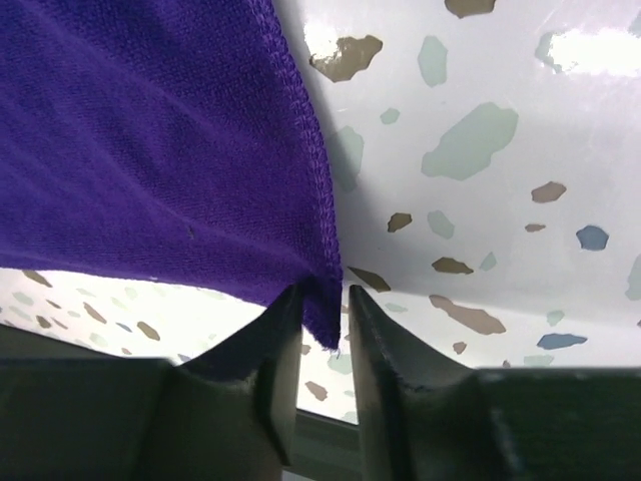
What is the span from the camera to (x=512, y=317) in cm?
14.3

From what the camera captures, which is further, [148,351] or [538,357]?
[148,351]

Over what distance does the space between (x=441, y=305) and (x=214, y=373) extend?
0.340 feet

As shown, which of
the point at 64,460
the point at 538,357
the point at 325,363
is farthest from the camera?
the point at 325,363

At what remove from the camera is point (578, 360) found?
0.15 metres

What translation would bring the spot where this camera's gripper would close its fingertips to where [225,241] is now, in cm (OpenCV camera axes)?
(-4.0, -2.0, 1.0)

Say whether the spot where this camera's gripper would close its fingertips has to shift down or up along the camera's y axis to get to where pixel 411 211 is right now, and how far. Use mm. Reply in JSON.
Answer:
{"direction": "up", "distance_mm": 29}

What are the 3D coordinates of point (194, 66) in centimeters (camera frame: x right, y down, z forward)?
(-3.8, -5.1, 11.2)

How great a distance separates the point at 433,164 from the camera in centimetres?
11.3

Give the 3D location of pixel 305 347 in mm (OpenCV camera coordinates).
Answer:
(-11, 51, 201)

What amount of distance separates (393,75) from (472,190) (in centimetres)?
4.0

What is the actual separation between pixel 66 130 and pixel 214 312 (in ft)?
0.34

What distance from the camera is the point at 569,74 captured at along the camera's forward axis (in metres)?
0.09

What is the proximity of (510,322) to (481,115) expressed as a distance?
81 millimetres

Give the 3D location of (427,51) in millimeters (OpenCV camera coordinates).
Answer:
(24, -47, 94)

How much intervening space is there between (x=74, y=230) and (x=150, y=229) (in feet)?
0.15

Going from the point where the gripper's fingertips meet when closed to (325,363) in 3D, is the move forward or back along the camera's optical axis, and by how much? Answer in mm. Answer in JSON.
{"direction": "forward", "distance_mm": 56}

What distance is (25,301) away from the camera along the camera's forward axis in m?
0.28

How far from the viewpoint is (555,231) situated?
0.378 ft

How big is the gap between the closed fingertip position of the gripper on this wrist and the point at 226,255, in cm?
4.6

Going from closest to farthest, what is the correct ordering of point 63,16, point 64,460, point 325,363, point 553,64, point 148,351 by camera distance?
point 64,460
point 553,64
point 63,16
point 325,363
point 148,351

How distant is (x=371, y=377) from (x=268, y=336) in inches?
1.00

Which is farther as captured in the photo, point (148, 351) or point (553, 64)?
point (148, 351)

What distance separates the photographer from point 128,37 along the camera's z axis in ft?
0.36

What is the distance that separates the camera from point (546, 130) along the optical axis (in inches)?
3.84

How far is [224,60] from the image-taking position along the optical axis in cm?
10.8

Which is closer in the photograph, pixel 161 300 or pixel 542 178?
pixel 542 178
